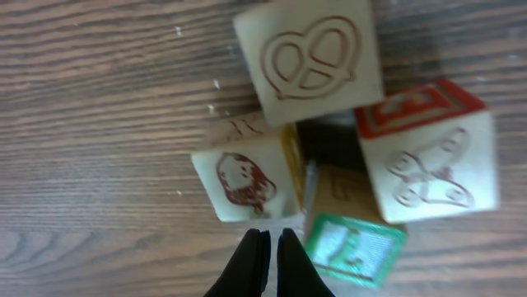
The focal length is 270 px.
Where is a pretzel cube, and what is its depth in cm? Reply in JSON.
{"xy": [309, 58], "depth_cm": 6.3}
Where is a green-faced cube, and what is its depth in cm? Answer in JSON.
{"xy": [354, 247], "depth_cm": 8.8}
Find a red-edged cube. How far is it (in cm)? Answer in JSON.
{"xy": [428, 157], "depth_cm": 6.9}
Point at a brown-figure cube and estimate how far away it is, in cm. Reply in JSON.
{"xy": [243, 181], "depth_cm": 8.5}
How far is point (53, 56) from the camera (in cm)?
11.1
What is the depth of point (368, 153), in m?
0.072
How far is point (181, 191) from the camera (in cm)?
13.4
